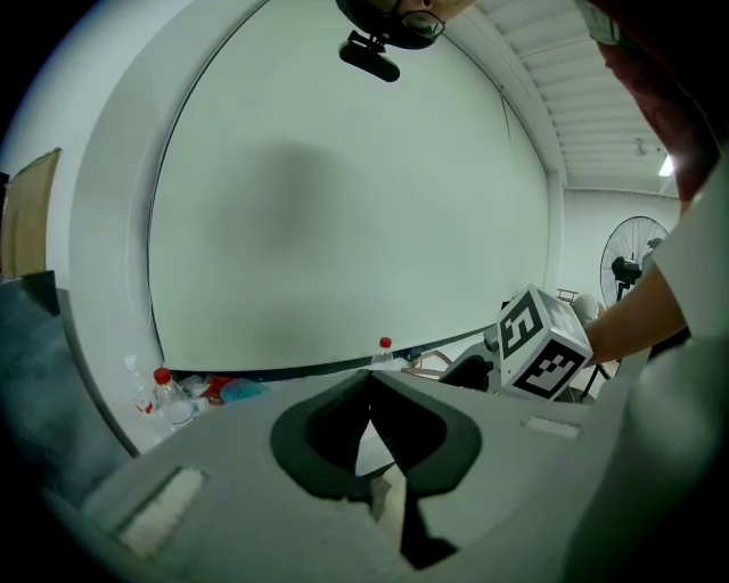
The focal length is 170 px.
Prompt: Determine the distance from the point at (x=324, y=198) to the point at (x=475, y=207). I need it in metres. Leave out the unit.
Response: 0.734

Prompt: Determine the distance from the point at (x=301, y=314) to the point at (x=239, y=241). I need it in metres. Leave out the unit.
Response: 0.241

Prompt: Determine the distance from the point at (x=242, y=272) to the point at (x=277, y=233). I need it in metres. Leave out the unit.
Response: 0.127

